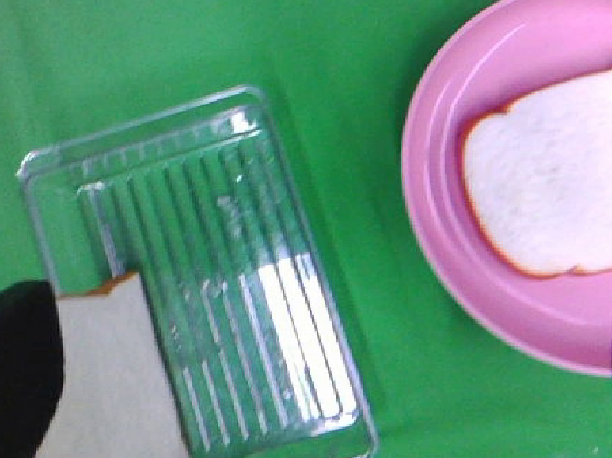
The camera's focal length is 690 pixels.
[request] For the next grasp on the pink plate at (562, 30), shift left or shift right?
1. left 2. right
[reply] 2
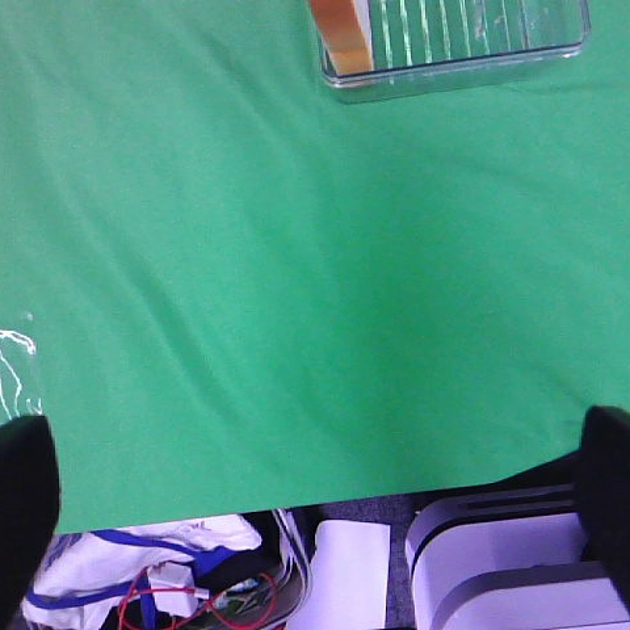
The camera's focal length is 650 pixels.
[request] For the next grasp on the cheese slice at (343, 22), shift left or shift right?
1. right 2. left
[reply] 1
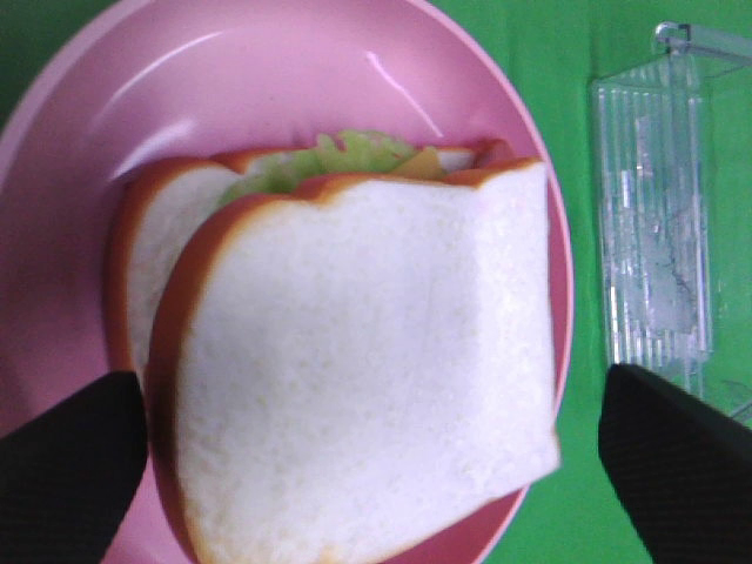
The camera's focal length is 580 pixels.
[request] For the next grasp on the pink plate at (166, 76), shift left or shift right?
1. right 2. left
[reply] 2
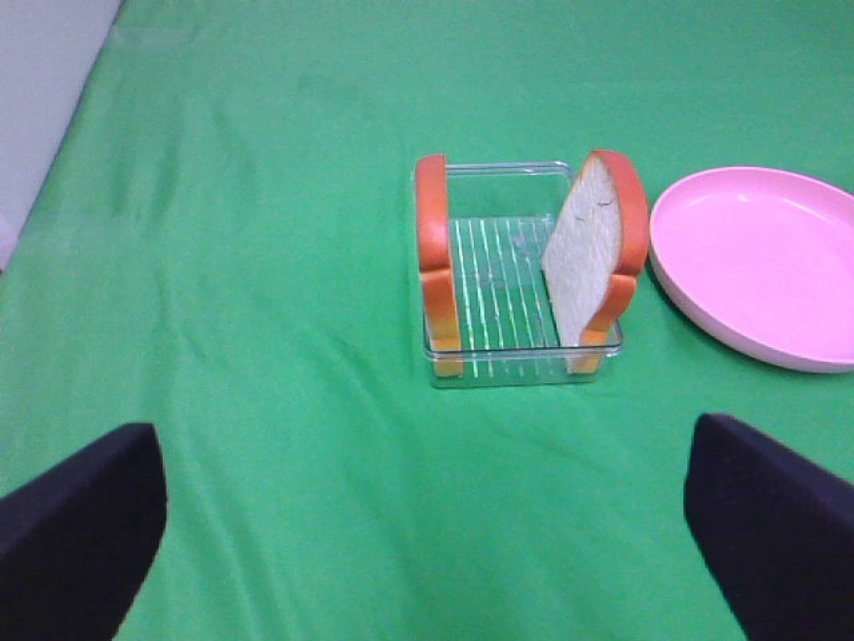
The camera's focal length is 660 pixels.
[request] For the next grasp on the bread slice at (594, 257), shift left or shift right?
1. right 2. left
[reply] 1
